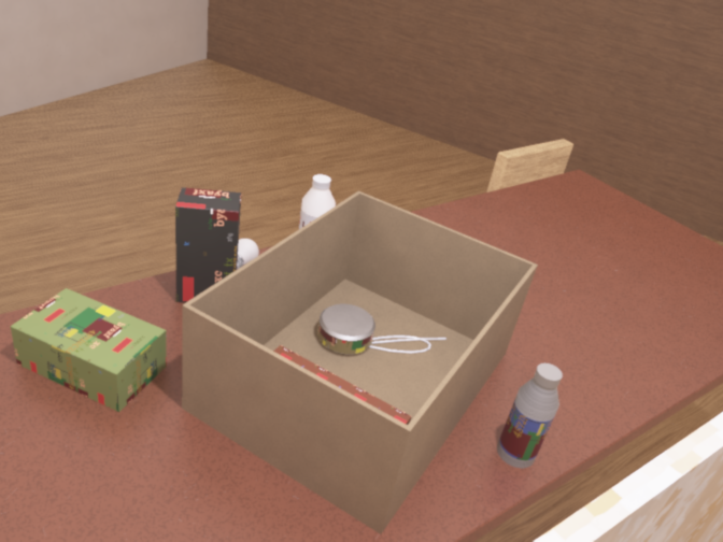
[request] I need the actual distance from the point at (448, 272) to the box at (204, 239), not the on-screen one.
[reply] 0.372 meters.
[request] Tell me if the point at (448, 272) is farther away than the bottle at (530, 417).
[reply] Yes.
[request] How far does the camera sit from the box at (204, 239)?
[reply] 0.982 meters.
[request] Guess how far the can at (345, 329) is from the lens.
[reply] 0.988 meters.
